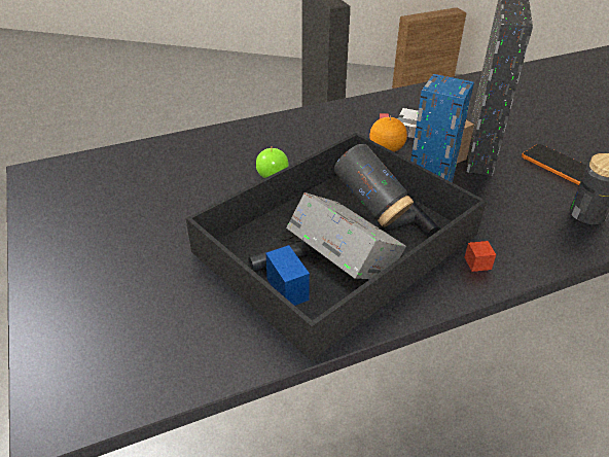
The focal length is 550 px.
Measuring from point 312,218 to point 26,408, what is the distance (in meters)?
0.471

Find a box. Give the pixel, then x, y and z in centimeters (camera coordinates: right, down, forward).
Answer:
(344,237), at (5.9, 1.3, 82.1)

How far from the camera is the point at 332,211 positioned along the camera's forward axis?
839mm

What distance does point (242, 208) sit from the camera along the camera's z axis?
960mm

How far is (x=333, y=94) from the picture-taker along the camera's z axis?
2113mm

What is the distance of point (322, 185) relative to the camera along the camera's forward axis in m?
1.078

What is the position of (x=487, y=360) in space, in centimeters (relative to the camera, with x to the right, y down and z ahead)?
(61.5, 44.5, 186.1)

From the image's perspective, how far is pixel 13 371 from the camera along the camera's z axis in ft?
2.473

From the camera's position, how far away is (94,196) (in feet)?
3.463

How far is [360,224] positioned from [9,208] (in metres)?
0.664

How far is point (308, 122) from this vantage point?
127.0 cm

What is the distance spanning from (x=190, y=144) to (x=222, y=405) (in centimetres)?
64.2

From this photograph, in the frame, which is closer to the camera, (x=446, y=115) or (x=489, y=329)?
(x=446, y=115)

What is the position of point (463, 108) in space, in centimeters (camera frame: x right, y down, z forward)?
(26.8, -20.2, 92.7)

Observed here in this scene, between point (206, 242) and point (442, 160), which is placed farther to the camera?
point (442, 160)

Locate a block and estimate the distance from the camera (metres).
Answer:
[288, 275], 0.809 metres

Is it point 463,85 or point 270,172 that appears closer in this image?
point 463,85

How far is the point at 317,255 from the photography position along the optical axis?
0.927 metres

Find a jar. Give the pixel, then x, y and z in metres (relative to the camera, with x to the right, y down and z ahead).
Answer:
(372, 184), at (0.112, -0.072, 0.904)

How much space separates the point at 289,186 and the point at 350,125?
319 millimetres
